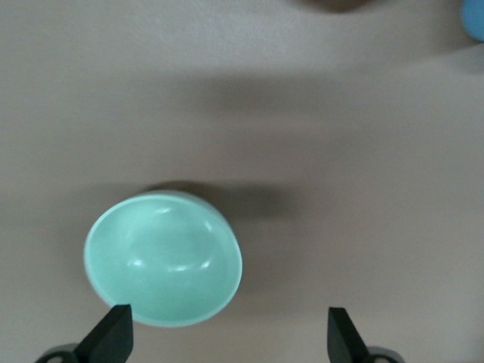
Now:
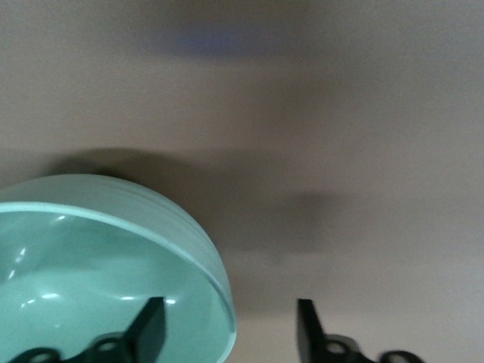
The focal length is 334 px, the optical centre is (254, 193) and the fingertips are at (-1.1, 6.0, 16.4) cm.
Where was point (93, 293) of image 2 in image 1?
[157, 262]
